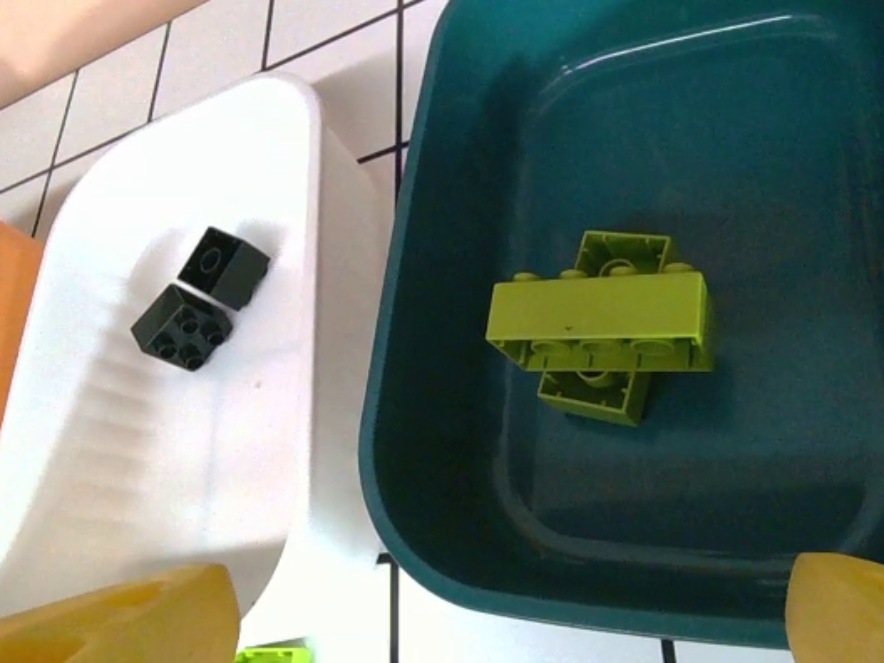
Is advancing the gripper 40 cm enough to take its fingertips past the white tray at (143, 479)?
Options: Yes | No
Yes
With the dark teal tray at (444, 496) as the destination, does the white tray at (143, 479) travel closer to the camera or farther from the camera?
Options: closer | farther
closer
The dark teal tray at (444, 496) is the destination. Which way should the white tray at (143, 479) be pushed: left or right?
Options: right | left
right
